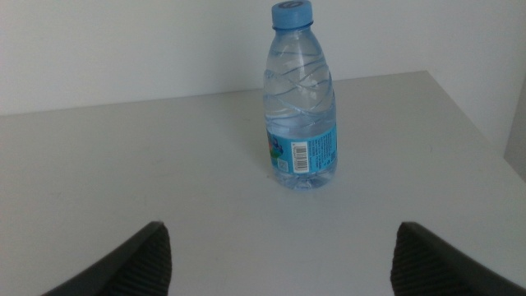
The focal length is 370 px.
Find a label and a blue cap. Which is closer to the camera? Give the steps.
Label: pixel (300, 155), depth ≈ 32.0 cm
Blue cap: pixel (285, 20), depth ≈ 27.6 cm
Compare the depths: 27.6 < 32.0
Closer to the camera: blue cap
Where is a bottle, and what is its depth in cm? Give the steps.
Pixel: (298, 93)
Edge pixels: (263, 98), (332, 92)
Apparent span = √((332 − 263)² + (98 − 92)²) = 69 px
Real span ≈ 5.8 cm
Depth = focal length × real span ÷ apparent span = 370 × 5.8 ÷ 69 = 31.1 cm
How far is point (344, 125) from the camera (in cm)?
44.9
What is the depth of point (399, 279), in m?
0.113
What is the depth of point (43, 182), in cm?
42.9
